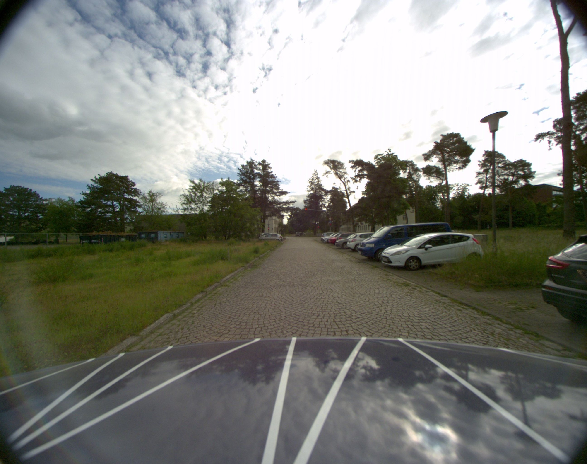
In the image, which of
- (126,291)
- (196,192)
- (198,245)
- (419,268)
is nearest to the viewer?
(126,291)

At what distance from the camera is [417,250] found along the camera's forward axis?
827 cm

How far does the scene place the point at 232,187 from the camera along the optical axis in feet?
103

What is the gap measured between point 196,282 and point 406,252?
25.8 feet

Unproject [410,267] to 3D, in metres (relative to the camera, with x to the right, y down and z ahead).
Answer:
(4.56, 1.33, 8.15)

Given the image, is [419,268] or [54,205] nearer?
[419,268]

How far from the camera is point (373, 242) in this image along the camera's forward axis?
1074 centimetres

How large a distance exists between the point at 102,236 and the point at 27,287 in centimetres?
2459

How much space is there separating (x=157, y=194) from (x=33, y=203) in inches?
1321

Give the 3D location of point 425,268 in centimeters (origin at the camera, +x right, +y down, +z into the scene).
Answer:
(562, 148, 884)

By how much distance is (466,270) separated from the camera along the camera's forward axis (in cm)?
650

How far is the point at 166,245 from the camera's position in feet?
77.8

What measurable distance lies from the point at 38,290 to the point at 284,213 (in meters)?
50.8

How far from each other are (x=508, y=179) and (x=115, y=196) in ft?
317

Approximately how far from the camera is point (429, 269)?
343 inches

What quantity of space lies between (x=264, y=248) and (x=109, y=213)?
54.9 metres

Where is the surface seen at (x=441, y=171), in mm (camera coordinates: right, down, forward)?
(36428, -15524, 51183)

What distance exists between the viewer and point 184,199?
32.3 metres

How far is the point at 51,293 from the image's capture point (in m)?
5.49

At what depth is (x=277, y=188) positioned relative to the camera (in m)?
54.7

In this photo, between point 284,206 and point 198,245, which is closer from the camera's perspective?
point 198,245

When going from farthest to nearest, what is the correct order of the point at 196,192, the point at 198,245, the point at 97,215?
the point at 97,215, the point at 196,192, the point at 198,245

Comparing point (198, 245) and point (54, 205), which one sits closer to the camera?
point (198, 245)
